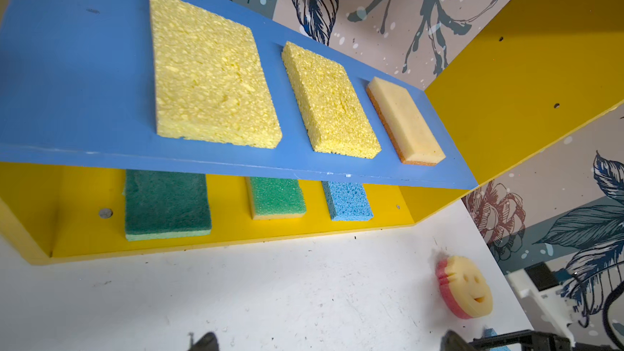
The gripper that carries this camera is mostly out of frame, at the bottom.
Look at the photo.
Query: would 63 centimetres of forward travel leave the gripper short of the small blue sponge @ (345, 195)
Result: no
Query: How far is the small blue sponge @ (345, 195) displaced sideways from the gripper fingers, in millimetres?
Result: right by 27 millimetres
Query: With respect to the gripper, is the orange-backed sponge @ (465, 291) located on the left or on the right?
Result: right
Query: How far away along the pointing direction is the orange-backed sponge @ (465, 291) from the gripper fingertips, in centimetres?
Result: around 25 centimetres
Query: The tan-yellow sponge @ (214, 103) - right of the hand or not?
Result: no
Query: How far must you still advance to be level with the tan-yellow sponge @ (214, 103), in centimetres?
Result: around 11 centimetres
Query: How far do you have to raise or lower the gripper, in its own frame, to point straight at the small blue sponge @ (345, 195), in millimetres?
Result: down by 76 millimetres
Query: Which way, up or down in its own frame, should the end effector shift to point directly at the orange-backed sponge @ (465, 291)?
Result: down
